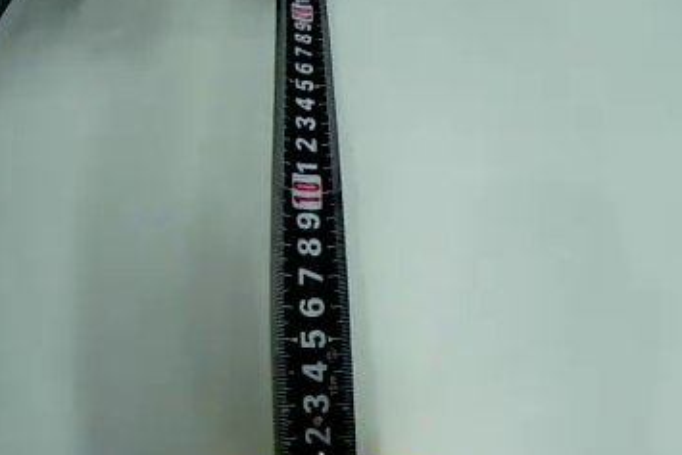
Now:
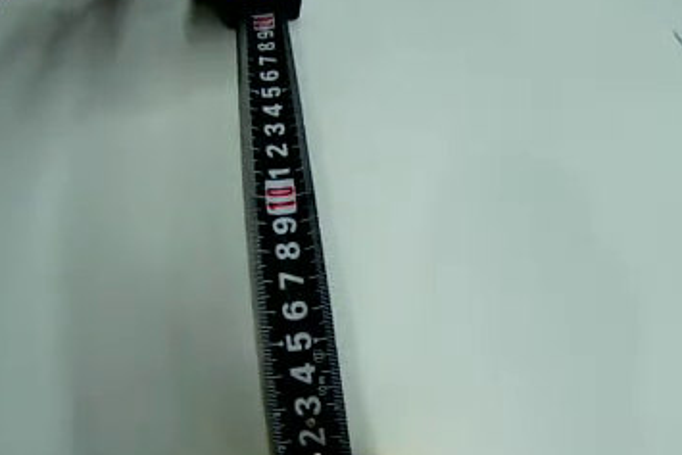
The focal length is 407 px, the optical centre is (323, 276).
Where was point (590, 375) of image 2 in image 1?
[592, 336]
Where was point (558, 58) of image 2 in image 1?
[580, 44]
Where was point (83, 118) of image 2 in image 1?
[125, 57]
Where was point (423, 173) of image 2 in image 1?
[442, 127]
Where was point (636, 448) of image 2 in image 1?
[635, 420]
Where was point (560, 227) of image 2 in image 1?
[569, 191]
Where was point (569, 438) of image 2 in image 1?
[568, 397]
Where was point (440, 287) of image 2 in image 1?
[450, 229]
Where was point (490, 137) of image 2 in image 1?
[508, 103]
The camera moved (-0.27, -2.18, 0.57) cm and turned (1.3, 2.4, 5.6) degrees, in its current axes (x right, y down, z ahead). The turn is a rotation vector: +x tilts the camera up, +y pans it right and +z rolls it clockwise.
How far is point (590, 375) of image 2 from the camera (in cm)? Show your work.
In image 1: (592, 336)
Lens distortion: too large to triangulate
Depth ≈ 12.7 cm
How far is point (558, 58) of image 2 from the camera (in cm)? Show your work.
In image 1: (580, 44)
Lens distortion: too large to triangulate
Depth ≈ 16.7 cm
